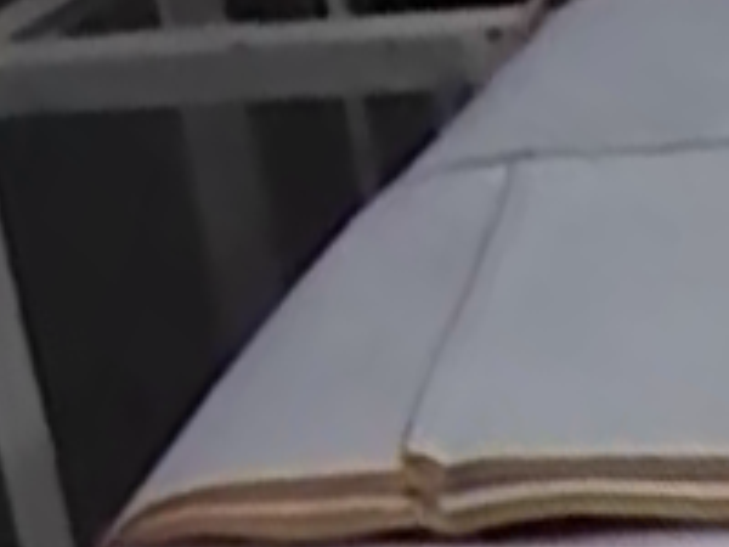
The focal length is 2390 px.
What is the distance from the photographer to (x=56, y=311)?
1577 millimetres

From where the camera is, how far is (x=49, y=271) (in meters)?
1.582

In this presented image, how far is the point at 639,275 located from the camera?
2.258 feet

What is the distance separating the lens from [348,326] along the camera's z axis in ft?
2.337

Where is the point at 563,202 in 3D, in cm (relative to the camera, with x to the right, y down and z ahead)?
(6.0, -2.2, 72.8)

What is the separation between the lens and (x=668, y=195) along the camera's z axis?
734 mm

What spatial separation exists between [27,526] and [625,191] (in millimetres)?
984

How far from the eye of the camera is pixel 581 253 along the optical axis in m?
0.703

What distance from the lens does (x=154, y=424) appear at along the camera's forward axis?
59.57 inches

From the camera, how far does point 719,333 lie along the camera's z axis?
0.659 metres

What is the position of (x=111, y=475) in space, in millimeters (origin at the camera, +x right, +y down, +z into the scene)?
(-161, 130, 1558)

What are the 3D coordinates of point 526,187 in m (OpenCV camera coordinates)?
(0.050, -0.026, 0.731)

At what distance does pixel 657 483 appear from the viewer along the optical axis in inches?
21.82

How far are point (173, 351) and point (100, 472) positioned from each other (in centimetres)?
14.1
